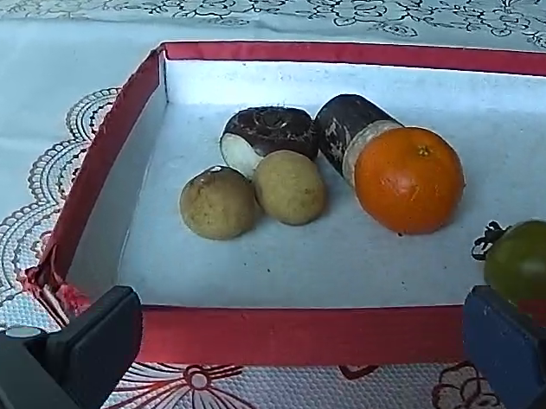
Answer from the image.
Jaw opening for the orange located at (408, 176)? In cm, please. Roughly is fine. -> 4
How far apart are the orange located at (408, 176) and the red-rimmed tray located at (337, 290) in real space, point to point? In cm, please. Roughly is fine. -> 5
